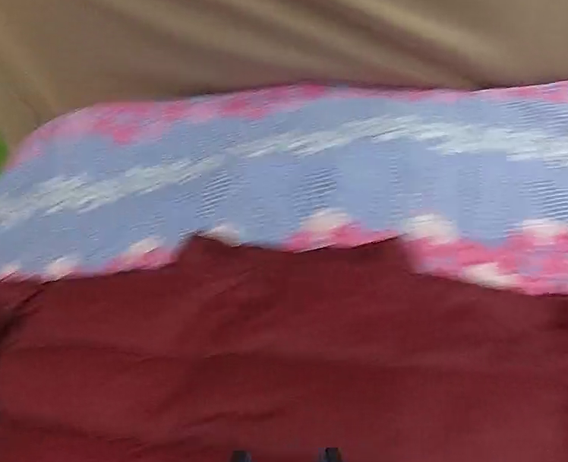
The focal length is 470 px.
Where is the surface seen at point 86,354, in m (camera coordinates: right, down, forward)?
(-0.111, 0.064, 0.239)

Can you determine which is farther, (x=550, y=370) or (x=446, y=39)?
(x=446, y=39)

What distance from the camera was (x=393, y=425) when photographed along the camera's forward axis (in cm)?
17.5

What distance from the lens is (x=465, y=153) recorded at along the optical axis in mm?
453

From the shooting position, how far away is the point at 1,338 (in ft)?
0.904

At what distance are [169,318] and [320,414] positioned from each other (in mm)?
103

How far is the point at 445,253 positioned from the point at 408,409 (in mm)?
195

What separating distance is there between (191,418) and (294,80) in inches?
19.91

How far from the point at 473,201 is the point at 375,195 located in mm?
90

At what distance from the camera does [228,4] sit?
0.543 metres

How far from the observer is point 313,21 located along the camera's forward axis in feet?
1.780

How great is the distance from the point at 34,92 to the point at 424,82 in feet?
1.901

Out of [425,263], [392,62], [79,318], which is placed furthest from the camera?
[392,62]

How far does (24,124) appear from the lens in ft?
2.311

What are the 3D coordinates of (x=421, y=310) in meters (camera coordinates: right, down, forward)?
(0.071, 0.039, 0.232)

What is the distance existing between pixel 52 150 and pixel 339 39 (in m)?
0.421

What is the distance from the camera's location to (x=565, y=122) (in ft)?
1.532

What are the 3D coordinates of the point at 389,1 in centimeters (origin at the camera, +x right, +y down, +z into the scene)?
(12.1, -28.1, 50.7)

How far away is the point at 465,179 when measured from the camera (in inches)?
16.64

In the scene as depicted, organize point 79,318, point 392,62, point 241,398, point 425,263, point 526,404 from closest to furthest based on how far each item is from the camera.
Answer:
point 526,404, point 241,398, point 79,318, point 425,263, point 392,62

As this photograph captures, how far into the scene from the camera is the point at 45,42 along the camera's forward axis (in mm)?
610

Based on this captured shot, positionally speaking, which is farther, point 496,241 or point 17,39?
point 17,39

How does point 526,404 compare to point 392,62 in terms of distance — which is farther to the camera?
point 392,62
